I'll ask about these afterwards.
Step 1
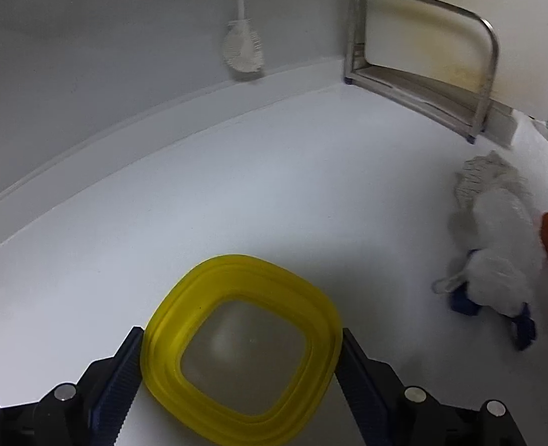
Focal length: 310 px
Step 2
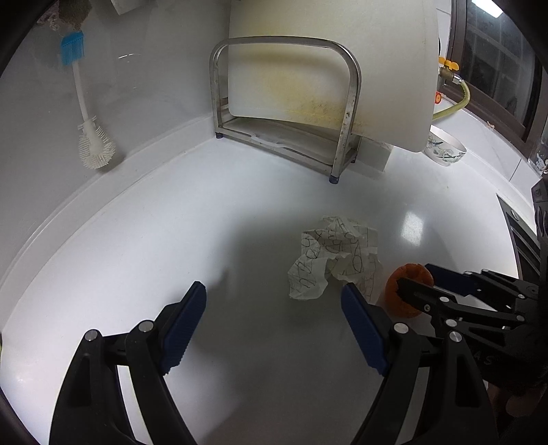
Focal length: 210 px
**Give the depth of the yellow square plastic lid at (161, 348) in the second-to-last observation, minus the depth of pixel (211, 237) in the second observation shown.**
-8.8cm

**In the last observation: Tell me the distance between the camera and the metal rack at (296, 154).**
25.8cm

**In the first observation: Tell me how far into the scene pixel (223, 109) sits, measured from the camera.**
33.0cm

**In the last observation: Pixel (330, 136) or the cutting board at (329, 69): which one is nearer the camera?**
the cutting board at (329, 69)

